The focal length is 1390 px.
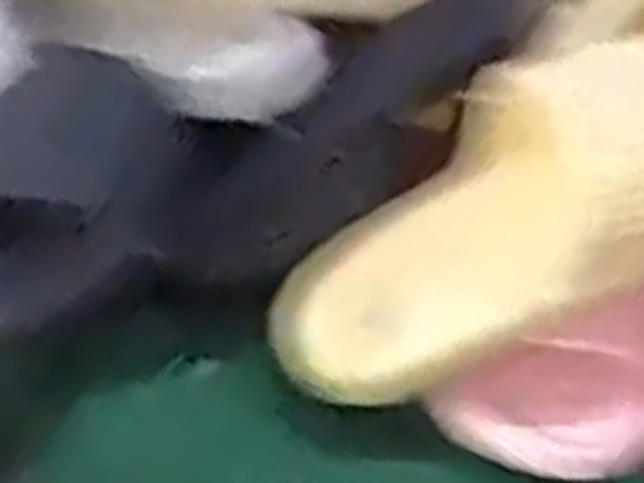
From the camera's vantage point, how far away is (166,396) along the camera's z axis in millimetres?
614

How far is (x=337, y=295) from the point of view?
0.633m

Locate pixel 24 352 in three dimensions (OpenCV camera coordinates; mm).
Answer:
(-129, 48, 610)

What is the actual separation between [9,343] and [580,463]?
0.828 feet

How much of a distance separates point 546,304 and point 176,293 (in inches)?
6.40

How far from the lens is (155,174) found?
68.9 centimetres

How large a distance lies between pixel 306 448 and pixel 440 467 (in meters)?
0.060

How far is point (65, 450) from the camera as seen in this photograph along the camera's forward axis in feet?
2.076

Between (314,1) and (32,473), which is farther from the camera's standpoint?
(314,1)

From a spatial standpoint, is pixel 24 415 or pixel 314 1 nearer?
pixel 24 415

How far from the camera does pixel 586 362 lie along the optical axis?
0.610 metres

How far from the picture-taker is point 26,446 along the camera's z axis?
63.4 cm

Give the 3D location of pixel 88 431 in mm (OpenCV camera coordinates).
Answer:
(-105, 86, 628)

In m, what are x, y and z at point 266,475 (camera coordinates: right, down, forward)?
(-0.025, 0.106, 0.625)

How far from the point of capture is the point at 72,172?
70.0cm

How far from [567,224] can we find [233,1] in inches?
7.95

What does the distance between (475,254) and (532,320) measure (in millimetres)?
39

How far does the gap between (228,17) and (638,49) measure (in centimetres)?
19.9

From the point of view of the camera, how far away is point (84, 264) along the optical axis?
1.974 ft

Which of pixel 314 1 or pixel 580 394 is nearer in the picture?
pixel 580 394

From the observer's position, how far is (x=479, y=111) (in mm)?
629
